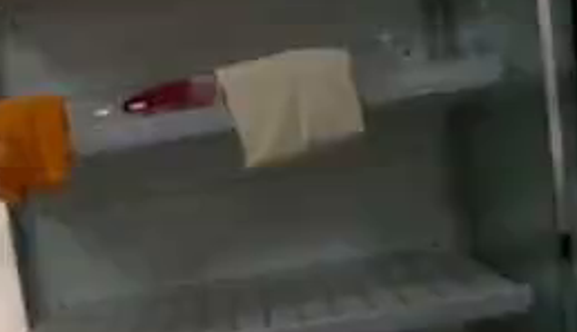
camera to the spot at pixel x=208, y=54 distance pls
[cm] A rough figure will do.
157 centimeters.
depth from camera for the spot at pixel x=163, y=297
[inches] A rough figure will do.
58 inches.
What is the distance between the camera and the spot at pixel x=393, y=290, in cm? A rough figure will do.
131 centimeters.
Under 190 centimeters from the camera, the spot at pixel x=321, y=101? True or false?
True.
